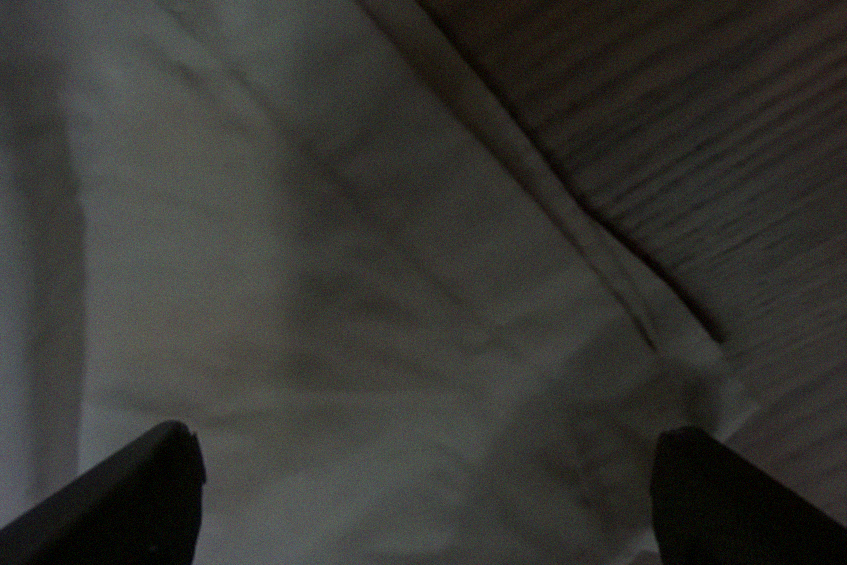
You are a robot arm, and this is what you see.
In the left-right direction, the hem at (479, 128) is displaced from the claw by 1.2 centimetres to the right.
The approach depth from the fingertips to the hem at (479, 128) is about 7.9 centimetres.
